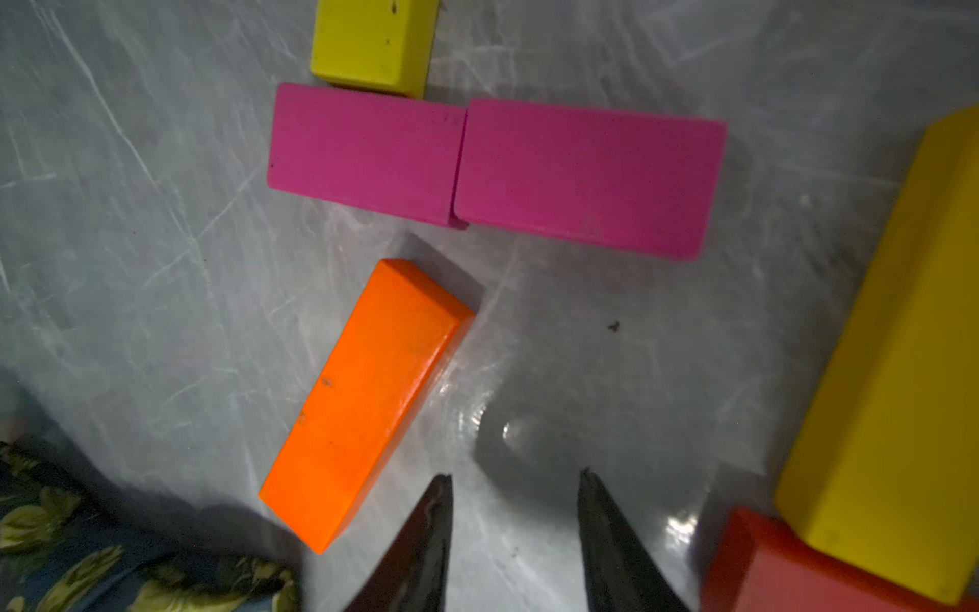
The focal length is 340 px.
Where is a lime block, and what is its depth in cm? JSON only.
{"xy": [372, 44], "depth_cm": 9.2}
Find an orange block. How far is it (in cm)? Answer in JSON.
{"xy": [365, 403], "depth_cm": 10.0}
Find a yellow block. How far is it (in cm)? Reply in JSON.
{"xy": [891, 372], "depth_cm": 7.0}
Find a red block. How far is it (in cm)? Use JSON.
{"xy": [753, 567], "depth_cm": 7.9}
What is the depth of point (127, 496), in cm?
14.9
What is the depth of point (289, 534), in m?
0.13
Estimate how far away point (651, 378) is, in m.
0.10
